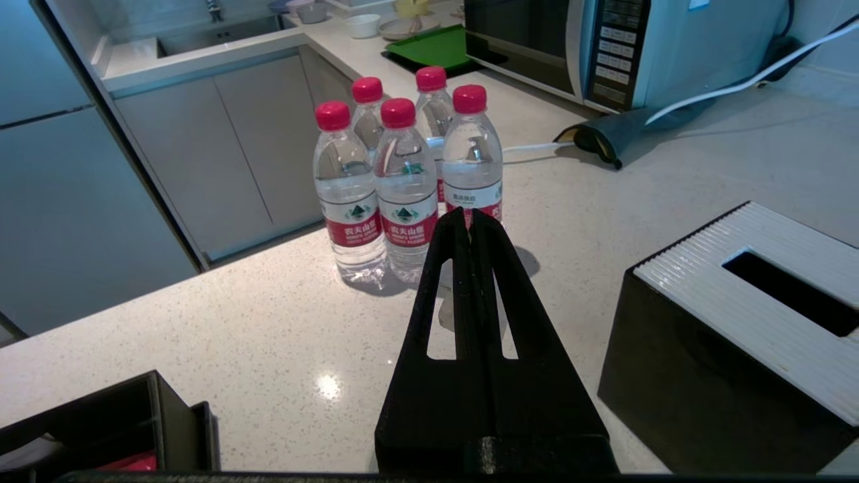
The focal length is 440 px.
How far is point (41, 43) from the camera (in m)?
1.054
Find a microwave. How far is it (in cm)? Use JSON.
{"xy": [621, 54], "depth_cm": 63.3}
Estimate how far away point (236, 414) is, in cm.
41.2
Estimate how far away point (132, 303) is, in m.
0.523
